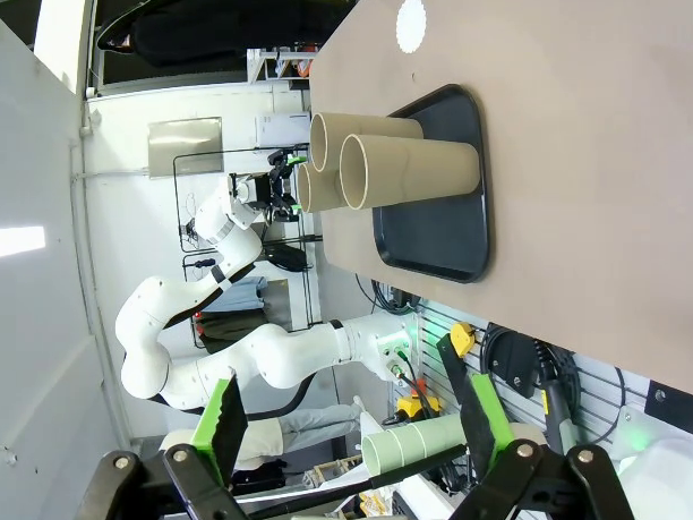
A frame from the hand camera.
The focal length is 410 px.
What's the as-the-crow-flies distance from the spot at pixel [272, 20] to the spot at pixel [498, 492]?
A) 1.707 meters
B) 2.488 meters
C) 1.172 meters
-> B
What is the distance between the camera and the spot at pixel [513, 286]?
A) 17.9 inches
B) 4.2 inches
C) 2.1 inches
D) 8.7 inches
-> A
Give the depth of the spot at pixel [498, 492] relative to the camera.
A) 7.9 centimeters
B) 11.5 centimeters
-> A
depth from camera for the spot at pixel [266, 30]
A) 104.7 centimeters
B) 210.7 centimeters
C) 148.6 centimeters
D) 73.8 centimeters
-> B
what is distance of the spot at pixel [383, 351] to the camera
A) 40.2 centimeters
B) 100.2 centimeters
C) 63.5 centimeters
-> B
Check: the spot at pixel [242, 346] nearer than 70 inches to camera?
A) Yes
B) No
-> A
